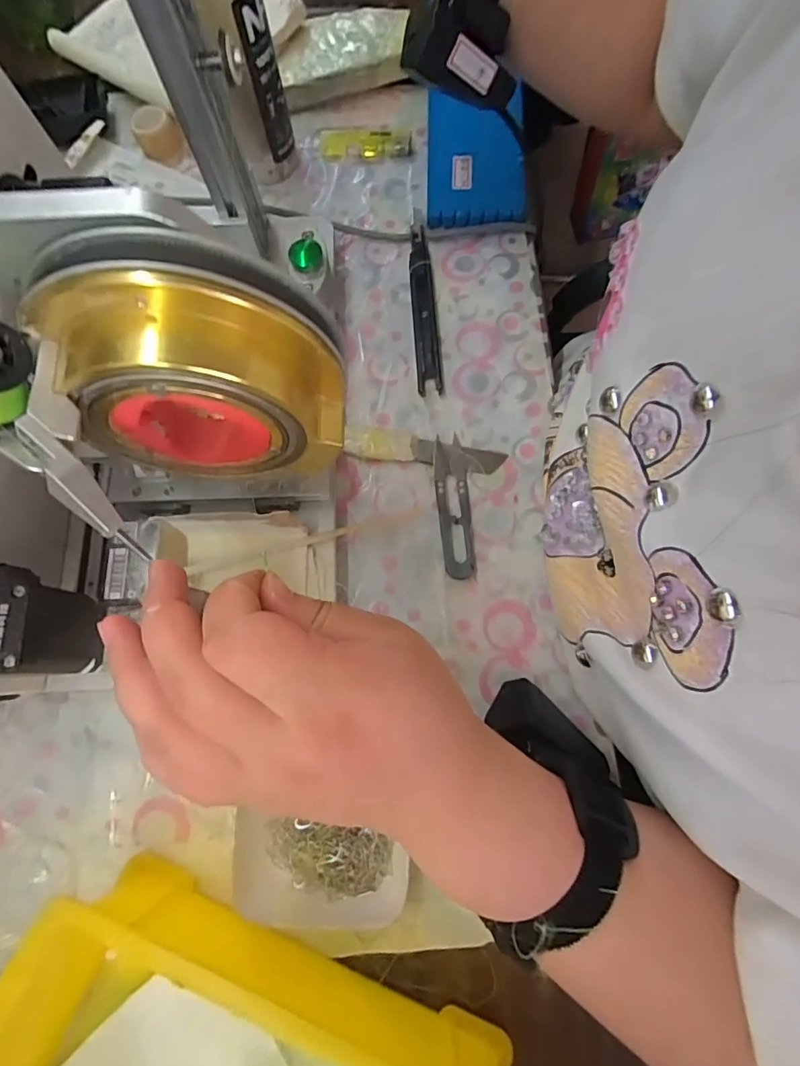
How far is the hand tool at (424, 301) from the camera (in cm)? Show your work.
Edge pixels: (413, 227), (426, 393)
True size across the line of sight ≈ 12.8 cm
Apparent size = √((426 - 413)² + (393 - 227)²) = 167 px
Focal length ≈ 500 px
Distance = focal length × true size / apparent size = 500 × 12.8 / 167 = 38.3 cm
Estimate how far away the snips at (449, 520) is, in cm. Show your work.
Edge pixels: (448, 443), (460, 581)
True size across the line of sight ≈ 9.5 cm
Apparent size = √((460 - 448)² + (581 - 443)²) = 139 px
Distance = focal length × true size / apparent size = 500 × 9.5 / 139 = 34.2 cm
